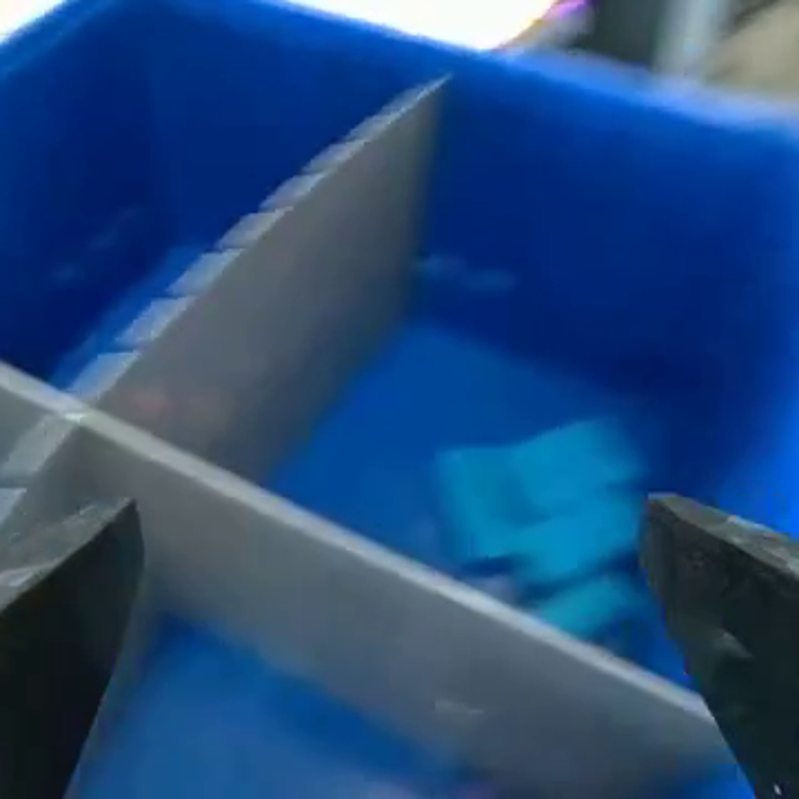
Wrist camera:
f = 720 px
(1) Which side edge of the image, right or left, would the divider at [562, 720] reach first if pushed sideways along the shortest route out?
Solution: Right.
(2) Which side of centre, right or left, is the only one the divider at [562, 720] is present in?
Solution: Right.
